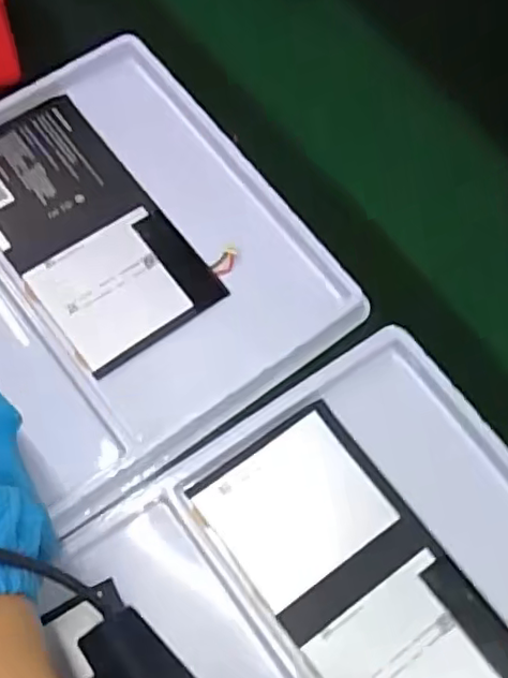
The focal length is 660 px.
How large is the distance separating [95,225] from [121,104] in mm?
89

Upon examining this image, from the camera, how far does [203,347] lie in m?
0.378

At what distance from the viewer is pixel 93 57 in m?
0.452

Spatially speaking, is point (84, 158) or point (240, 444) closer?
point (240, 444)

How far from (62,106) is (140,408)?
20.8 centimetres

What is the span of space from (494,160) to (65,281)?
0.522 m

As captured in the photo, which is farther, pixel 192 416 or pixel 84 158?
pixel 84 158

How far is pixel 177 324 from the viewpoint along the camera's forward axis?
383 mm

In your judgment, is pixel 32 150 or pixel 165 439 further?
pixel 32 150

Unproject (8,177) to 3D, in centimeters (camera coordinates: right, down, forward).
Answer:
(-14.9, -9.3, 41.6)

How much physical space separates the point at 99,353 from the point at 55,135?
14.7 cm

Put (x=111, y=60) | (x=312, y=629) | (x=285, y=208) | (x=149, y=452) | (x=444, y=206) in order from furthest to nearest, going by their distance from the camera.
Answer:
(x=444, y=206)
(x=111, y=60)
(x=285, y=208)
(x=149, y=452)
(x=312, y=629)

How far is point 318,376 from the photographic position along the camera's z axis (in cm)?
37.2

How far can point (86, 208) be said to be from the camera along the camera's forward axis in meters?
0.409

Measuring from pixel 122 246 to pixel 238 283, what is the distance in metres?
0.072

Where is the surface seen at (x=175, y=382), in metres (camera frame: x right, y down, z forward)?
(-0.044, 0.026, 0.364)

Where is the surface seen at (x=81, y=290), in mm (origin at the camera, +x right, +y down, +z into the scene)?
(-100, -25, 387)

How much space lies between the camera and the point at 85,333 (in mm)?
380

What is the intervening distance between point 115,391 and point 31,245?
4.15 inches

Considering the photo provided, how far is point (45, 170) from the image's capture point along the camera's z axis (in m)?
0.420

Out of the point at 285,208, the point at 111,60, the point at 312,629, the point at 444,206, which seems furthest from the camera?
the point at 444,206

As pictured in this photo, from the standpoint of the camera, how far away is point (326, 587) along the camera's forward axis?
0.318 m

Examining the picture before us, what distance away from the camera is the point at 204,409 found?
0.358 metres
